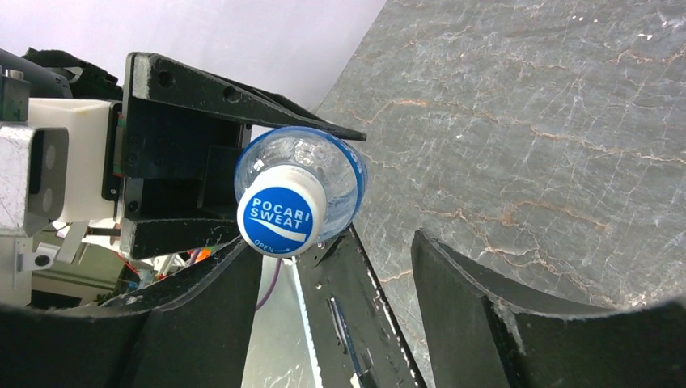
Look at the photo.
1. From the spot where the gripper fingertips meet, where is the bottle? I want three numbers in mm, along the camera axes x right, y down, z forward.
(-14, -26, -17)
